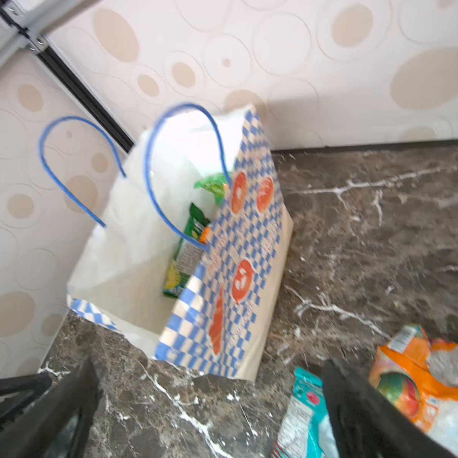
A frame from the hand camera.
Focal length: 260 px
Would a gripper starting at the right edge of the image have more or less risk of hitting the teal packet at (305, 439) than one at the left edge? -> more
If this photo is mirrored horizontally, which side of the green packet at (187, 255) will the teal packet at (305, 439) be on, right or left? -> left
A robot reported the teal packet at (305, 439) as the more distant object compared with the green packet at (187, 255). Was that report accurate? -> no
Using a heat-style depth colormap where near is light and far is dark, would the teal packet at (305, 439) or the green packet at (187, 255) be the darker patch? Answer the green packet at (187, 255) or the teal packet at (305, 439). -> the green packet
